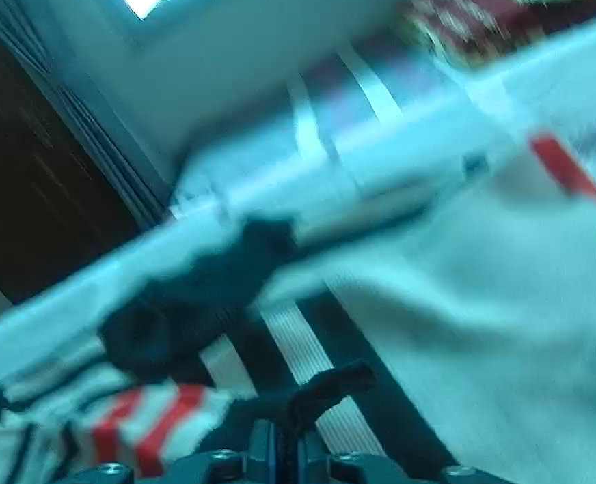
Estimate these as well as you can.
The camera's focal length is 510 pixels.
The surface at (421, 323) is how far from the camera? (in centimetres) Tell me briefly.
Answer:
I'd say 21.3 cm.
The surface at (497, 134) is how far from the camera? (in centimetres) Tell me briefly.
Answer:
Somewhere near 31.4 cm.
I want to know how far the surface at (229, 3) is from the camera. (in centimetres) Tell me briefly.
Answer:
I'd estimate 165.3 cm.
nearer the camera? the surface at (525, 407) or the surface at (575, 8)
Tell me briefly.
Answer:
The surface at (525, 407) is closer to the camera.
Need depth of the surface at (29, 20) from the camera. (in centimetres) Tell me briefly.
Answer:
Maybe 144.7 cm.
Depth to the surface at (465, 16), please. (in centimetres) Tell me briefly.
Answer:
The depth is 110.9 cm.
